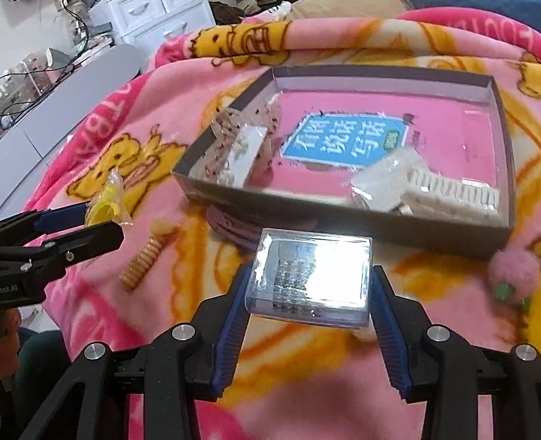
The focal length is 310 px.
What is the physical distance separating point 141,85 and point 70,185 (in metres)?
0.215

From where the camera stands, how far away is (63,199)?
0.403 m

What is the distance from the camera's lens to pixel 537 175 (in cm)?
19.9

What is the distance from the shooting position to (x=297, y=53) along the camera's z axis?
19.03 inches

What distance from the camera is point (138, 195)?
1.146 ft

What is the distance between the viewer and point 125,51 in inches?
42.60

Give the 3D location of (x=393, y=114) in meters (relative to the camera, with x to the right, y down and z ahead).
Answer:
(0.138, -0.119, 0.313)

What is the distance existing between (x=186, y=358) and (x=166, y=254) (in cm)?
21.3

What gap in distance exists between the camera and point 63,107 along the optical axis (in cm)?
95.3

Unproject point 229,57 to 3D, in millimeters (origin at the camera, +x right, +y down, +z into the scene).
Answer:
(-84, -300, 516)

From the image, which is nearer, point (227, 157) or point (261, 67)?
point (227, 157)

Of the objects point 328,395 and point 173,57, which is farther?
point 173,57

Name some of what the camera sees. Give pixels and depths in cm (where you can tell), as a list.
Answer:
- cream hair comb (454, 192): 18.3 cm
- small clear case (313, 277)
- peach spiral hair tie (148, 254)
- grey cardboard tray (507, 149): 19.6 cm
- pink pompom (514, 272): 14.4 cm
- blue printed card (346, 141): 30.0 cm

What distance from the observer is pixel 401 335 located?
0.250 ft

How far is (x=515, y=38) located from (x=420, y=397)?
515 mm

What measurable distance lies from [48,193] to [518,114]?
27.42 inches

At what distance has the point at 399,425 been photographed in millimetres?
133

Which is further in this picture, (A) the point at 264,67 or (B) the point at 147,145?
(A) the point at 264,67
